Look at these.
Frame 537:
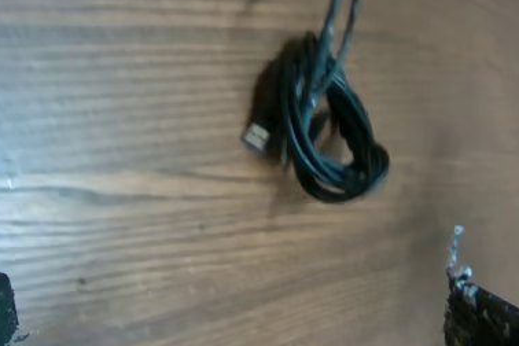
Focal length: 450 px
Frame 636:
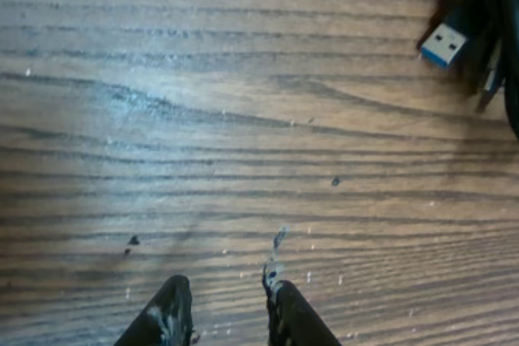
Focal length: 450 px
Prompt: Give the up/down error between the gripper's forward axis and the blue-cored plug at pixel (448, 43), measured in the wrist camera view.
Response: Up by 33mm

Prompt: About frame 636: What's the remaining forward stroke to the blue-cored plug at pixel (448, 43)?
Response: 94mm

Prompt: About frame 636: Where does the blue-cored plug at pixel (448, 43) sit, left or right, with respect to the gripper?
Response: Right

